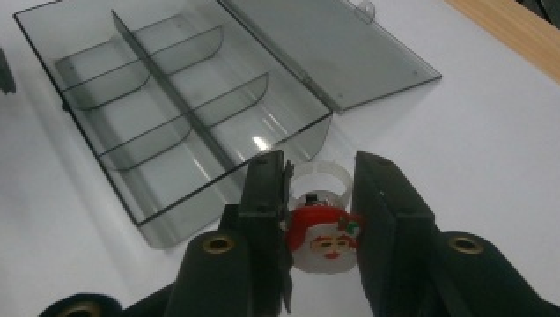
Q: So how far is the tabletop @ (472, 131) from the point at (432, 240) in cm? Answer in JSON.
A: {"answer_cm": 23.5}
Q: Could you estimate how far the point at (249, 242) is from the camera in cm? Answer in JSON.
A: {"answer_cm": 7.4}
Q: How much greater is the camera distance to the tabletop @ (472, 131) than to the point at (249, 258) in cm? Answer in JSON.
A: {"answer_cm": 20.9}
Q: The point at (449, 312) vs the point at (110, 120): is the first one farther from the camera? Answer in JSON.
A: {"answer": false}
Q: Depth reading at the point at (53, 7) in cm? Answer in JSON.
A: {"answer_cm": 25.9}
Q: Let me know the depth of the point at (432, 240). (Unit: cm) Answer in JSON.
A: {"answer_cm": 7.2}
